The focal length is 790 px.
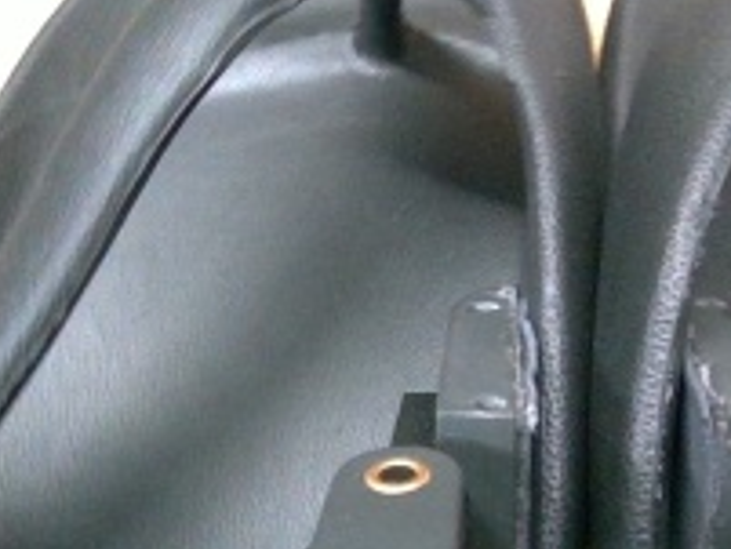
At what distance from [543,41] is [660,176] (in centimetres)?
3.1

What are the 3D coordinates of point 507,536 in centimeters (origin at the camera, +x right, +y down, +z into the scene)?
(1.4, 2.6, 7.7)

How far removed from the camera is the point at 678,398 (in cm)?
8.2

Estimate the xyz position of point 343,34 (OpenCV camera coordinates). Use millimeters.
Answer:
(-4, -55, 187)

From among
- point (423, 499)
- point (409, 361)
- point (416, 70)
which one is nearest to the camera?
point (423, 499)

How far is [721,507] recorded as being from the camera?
0.235 feet

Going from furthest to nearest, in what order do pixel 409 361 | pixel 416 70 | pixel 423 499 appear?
1. pixel 416 70
2. pixel 409 361
3. pixel 423 499

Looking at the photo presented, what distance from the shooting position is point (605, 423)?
0.086 metres

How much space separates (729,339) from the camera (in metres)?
0.084

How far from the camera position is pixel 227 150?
0.187 metres

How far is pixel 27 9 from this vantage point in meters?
0.256

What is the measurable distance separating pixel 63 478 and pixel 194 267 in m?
0.048

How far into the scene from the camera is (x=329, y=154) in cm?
18.1

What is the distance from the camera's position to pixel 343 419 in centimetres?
14.7

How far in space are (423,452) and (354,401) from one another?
0.074 m

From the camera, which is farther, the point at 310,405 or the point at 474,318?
the point at 310,405

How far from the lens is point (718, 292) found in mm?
133

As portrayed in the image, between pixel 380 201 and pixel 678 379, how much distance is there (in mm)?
100

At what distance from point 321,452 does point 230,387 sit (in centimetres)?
2.7

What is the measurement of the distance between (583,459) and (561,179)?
36mm

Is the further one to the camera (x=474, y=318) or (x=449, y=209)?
(x=449, y=209)

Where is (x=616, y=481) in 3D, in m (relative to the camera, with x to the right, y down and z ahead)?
(0.027, 0.023, 0.082)

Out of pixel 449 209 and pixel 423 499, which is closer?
pixel 423 499
